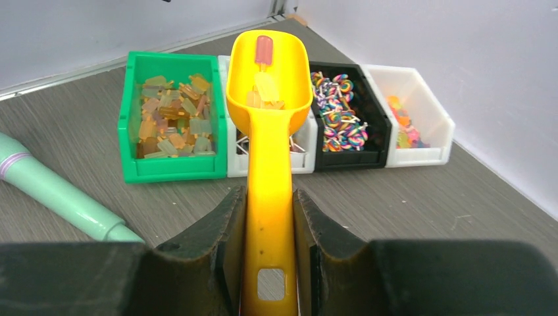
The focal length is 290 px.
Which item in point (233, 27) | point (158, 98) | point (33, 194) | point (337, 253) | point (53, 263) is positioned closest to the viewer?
point (53, 263)

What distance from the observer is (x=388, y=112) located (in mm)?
430

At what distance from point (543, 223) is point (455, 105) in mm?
247

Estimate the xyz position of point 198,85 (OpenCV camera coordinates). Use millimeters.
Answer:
(-118, -115, 432)

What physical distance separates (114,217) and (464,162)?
0.566m

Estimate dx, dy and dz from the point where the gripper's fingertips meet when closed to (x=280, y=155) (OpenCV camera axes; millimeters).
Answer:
(6, -21, 0)

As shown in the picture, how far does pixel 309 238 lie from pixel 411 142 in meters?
0.463

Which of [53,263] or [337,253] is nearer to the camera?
[53,263]

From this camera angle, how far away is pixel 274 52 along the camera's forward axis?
23.9 centimetres

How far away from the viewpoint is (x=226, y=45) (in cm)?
56.6

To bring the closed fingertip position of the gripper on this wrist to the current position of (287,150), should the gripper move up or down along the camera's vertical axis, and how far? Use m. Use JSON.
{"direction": "up", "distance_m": 0.024}

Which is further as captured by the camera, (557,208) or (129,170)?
(557,208)

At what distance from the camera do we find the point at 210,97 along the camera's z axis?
42.6 cm

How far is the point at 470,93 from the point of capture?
0.520m

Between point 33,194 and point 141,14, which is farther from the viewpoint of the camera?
point 141,14

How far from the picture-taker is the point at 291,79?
22.4cm

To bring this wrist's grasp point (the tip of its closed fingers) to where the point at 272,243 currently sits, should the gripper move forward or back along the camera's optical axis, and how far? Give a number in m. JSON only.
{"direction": "back", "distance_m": 0.031}

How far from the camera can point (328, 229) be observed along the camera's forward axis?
0.090m

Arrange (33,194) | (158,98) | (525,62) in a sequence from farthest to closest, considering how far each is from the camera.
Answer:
(525,62) > (158,98) > (33,194)

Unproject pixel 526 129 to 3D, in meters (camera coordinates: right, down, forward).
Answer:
(0.430, -0.055, 0.483)

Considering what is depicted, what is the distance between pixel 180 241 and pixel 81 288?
0.161 ft

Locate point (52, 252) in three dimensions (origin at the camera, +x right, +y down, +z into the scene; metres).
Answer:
(-0.026, 0.011, 0.033)

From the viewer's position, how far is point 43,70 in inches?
18.37

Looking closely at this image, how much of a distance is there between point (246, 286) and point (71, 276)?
0.085 meters

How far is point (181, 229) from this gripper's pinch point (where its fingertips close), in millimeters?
228

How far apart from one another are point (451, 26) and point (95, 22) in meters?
0.616

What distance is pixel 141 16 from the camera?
20.65 inches
